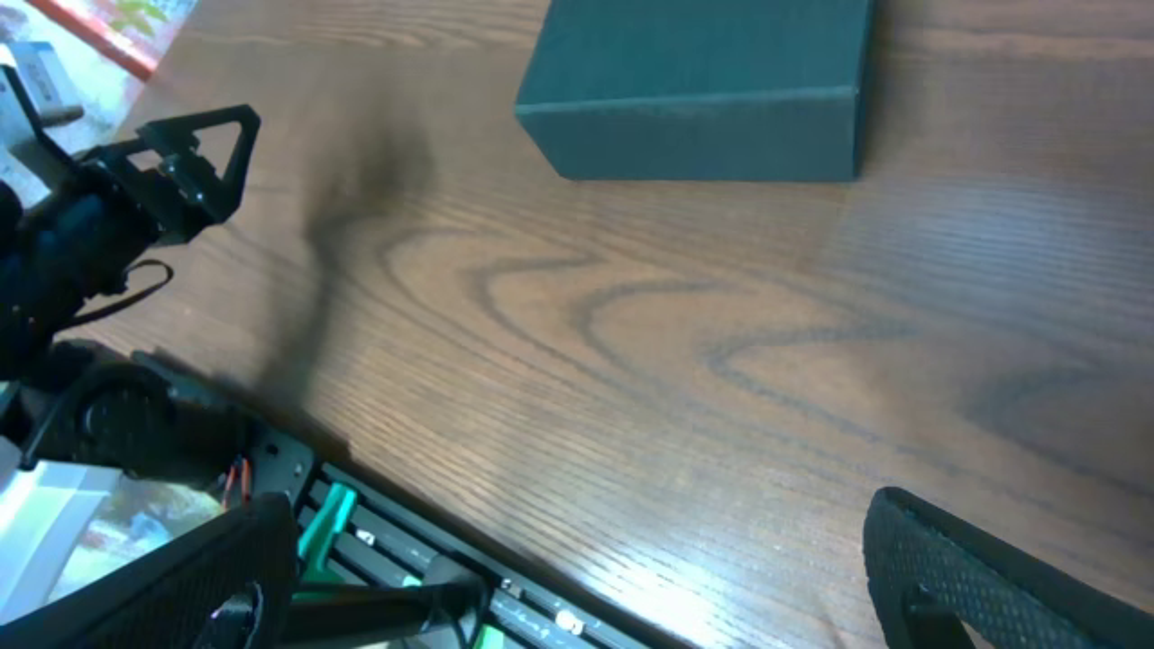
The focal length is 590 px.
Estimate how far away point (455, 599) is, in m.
0.336
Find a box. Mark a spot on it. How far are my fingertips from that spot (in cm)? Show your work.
Where the fingertips would meet: pixel (570, 536), depth ≈ 9.5 cm
Box: pixel (682, 89), depth ≈ 32.4 cm
Forward = object depth − fingertip depth = 32.4 − 9.5 = 22.9 cm
Right of the fingertips ≈ 6.2 cm
Down from the fingertips ≈ -16.4 cm
Distance = √(forward² + right² + down²) = √(22.9² + 6.2² + (-16.4)²) = 28.8 cm
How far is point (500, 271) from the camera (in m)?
0.449
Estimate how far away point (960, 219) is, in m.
0.327
